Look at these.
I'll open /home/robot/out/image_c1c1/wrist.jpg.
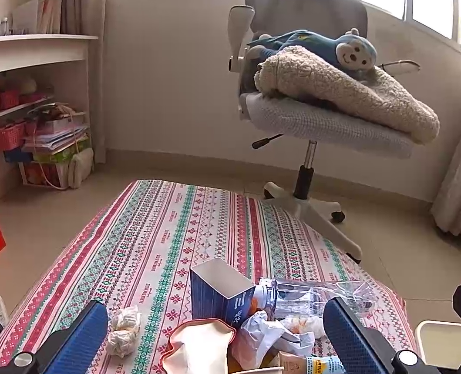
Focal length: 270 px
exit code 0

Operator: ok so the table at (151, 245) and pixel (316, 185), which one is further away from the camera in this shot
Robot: pixel (316, 185)
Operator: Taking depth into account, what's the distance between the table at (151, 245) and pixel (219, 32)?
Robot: about 1104 mm
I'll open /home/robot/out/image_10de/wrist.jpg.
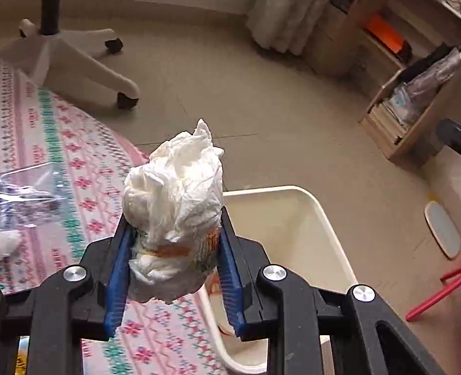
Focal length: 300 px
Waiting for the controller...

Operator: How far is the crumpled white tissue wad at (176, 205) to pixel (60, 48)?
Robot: about 771 mm
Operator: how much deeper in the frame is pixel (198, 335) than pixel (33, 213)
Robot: about 55 mm
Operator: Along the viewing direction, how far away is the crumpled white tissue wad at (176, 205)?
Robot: about 91 mm
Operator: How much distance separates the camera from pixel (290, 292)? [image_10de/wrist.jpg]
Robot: about 74 mm
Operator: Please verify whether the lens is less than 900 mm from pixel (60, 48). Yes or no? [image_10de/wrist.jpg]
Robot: yes
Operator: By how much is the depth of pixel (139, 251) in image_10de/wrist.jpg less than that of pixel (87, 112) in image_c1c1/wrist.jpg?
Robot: 1135 mm
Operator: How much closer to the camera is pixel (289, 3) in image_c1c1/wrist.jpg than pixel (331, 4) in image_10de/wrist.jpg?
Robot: 383 mm
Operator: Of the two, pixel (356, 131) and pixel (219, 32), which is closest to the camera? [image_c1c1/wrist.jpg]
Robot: pixel (356, 131)
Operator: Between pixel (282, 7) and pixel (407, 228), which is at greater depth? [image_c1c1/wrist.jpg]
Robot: pixel (407, 228)
